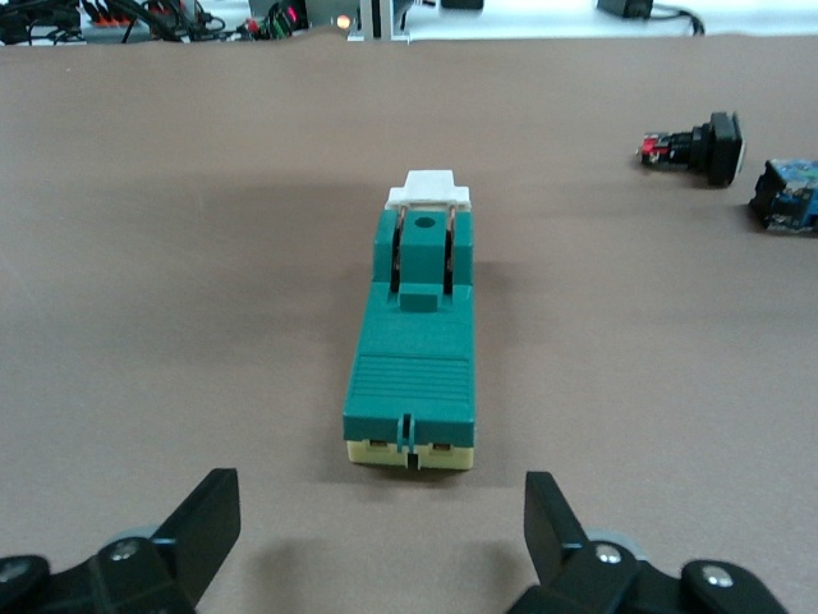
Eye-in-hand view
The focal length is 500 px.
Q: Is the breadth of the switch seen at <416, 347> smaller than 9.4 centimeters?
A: Yes
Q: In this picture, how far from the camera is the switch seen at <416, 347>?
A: 0.18 meters
